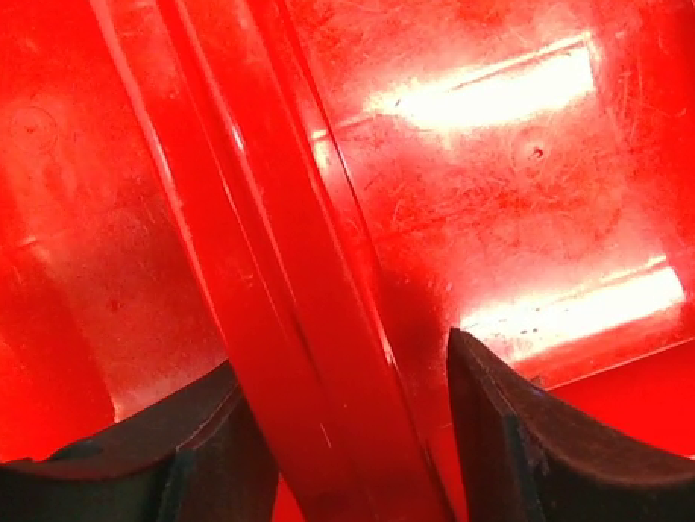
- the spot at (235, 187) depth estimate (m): 0.102
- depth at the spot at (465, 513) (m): 0.119
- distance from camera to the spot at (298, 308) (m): 0.104
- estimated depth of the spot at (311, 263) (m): 0.103
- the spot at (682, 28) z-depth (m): 0.154
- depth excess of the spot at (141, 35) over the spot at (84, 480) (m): 0.051
